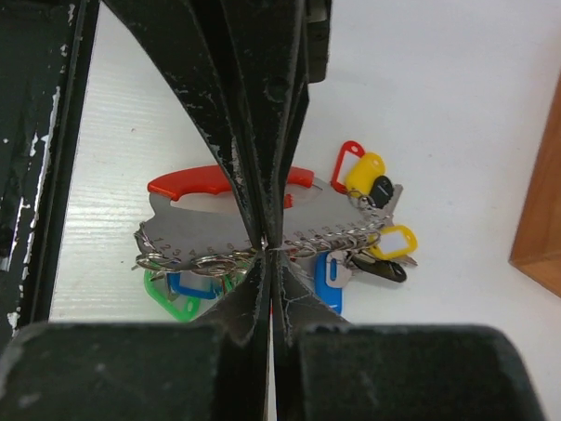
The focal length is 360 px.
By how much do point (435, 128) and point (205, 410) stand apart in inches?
12.90

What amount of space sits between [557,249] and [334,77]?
0.686ft

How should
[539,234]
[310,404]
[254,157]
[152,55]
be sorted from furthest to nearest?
[539,234]
[254,157]
[152,55]
[310,404]

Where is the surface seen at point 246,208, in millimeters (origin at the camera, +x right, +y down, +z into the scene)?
(-14, -1, 147)

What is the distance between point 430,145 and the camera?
12.08 inches

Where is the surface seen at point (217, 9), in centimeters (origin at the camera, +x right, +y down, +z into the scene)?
(-1.7, -5.3, 9.6)

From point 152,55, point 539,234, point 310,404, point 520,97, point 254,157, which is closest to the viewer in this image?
point 310,404

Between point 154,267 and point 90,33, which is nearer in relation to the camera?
point 154,267

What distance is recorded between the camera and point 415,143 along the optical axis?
0.30 metres

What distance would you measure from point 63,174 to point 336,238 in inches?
6.76

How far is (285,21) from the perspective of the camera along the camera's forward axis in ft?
0.30

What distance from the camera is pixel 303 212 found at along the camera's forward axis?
20.5 centimetres

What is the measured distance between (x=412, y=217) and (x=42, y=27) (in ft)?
0.98

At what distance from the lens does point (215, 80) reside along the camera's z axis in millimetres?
111

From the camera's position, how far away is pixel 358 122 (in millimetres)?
294

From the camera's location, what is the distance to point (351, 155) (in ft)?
0.92

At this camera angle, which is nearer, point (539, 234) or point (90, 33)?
point (90, 33)

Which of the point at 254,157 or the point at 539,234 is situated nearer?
the point at 254,157

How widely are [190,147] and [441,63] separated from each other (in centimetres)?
24.9

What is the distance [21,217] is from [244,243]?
0.452 feet

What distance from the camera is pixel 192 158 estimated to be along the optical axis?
24.7 cm

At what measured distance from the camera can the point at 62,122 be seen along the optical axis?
9.13 inches

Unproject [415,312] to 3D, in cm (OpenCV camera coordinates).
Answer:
(9.6, 7.3, 25.7)
